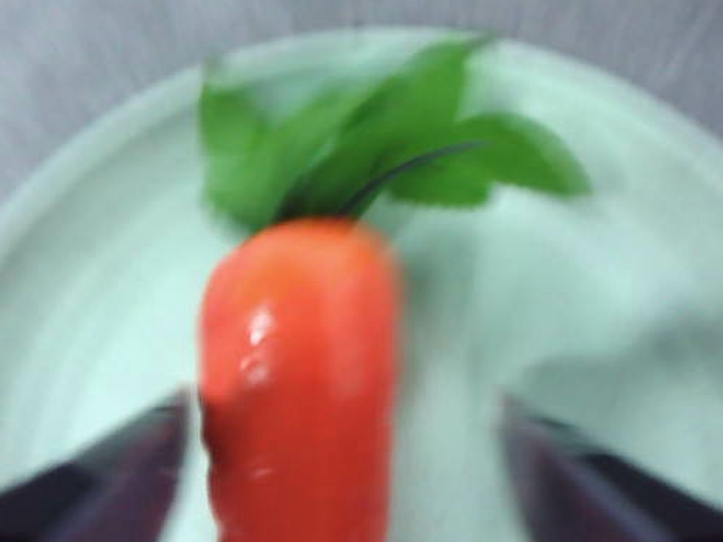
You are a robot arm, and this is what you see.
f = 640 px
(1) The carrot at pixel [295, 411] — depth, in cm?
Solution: 11.1 cm
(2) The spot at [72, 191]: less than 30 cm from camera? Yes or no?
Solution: yes
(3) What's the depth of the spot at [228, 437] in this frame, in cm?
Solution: 11.3 cm
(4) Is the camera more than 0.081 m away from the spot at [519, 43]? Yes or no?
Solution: yes
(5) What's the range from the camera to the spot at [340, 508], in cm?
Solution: 11.1 cm
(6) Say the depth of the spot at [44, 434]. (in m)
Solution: 0.160 m
